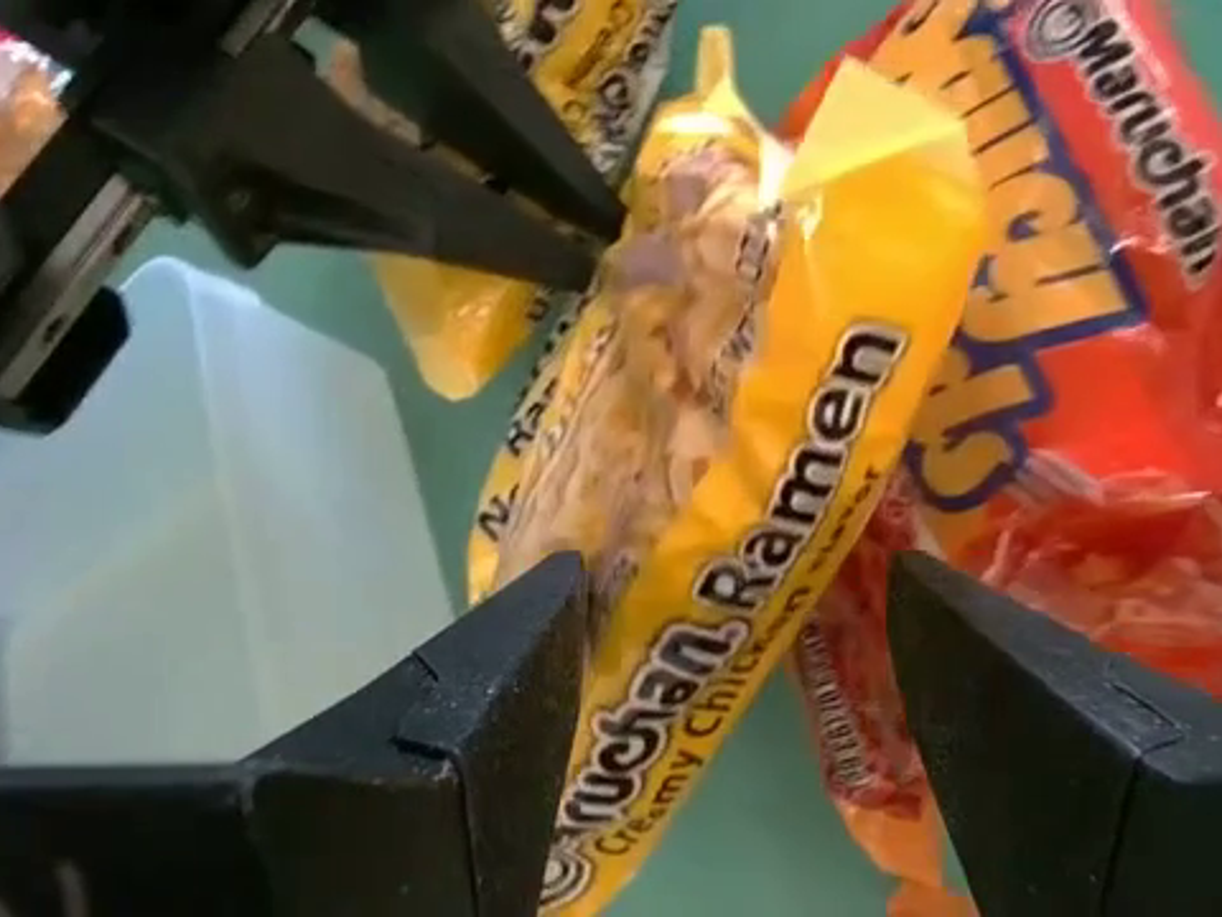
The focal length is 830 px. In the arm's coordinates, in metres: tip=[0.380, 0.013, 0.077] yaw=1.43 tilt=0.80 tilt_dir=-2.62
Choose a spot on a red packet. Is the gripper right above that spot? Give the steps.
Red packet: pixel (1192, 485)
Where the gripper would land: (757, 596)
Offset right in the picture: about 0.051 m
Offset up in the picture: about 0.012 m
Picture right, in the arm's axes = (cos(yaw), sin(yaw)) = (cos(1.43), sin(1.43)) = (0.140, 0.990)
Picture up, in the arm's axes = (-sin(yaw), cos(yaw)) = (-0.990, 0.140)
Move = offset right * picture right + offset up * picture up = 0.051 * (0.140, 0.990) + 0.012 * (-0.990, 0.140) = (-0.005, 0.052) m
Goal = tip + move = (0.380, 0.013) + (-0.005, 0.052) = (0.375, 0.065) m
Distance to move = sqrt((-0.005)^2 + 0.052^2) = 0.052 m
Lined up (within 0.02 m)? 0.052 >= 0.02, so no
